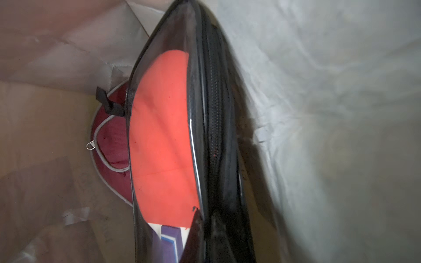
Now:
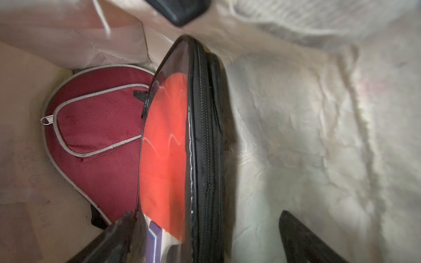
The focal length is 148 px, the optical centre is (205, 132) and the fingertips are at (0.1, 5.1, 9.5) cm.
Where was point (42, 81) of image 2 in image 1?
[80, 112]
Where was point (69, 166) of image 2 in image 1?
[116, 183]
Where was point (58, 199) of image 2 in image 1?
[116, 215]
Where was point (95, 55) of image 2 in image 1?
[111, 72]
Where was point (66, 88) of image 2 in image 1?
[99, 113]
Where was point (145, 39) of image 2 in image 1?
[143, 28]
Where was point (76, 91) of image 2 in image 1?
[106, 112]
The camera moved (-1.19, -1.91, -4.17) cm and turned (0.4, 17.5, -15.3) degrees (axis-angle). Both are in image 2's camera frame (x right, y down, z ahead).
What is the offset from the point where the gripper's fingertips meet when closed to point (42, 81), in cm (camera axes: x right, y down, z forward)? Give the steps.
Same point in image 1: (80, 112)
Lens distortion: small
With the camera's turn undone = (80, 112) rotated by (-0.4, -17.5, 15.3) degrees = (-12, 52)
Shift in x = -12 − 42 = -54 px
Pixels from centre = -12 − 205 = -217 px
Depth = (focal length × move right − pixels from centre × move ahead) ÷ shift = (148 × (-1.19) − (-217) × (-4.17)) ÷ (-54) = (-176.12 − 904.89) ÷ (-54) = -1081.01 ÷ (-54) = 20.0 cm
Right of the camera ≈ -22.1 cm
Down from the camera ≈ -6.4 cm
Offset = (right, down, depth) − fingertips = (-22.1, -6.4, 20.0) − (0.1, 5.1, 9.5) = (-22.2, -11.5, 10.5) cm
Between the fingers? no
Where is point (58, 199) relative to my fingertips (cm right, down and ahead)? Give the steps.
Same point in image 1: (116, 215)
Lens distortion: small
With the camera's turn undone = (116, 215) rotated by (-0.4, -17.5, 15.3) degrees = (8, 201)
Shift in x = 8 − 58 = -50 px
Pixels from centre = 8 − 205 = -197 px
Depth = (focal length × move right − pixels from centre × move ahead) ÷ shift = (148 × (-1.19) − (-197) × (-4.17)) ÷ (-50) = (-176.12 − 821.49) ÷ (-50) = -997.61 ÷ (-50) = 20.0 cm
Right of the camera ≈ -19.9 cm
Down from the camera ≈ 8.5 cm
Offset = (right, down, depth) − fingertips = (-19.9, 8.5, 20.0) − (0.1, 5.1, 9.5) = (-20.0, 3.4, 10.5) cm
Between the fingers? no
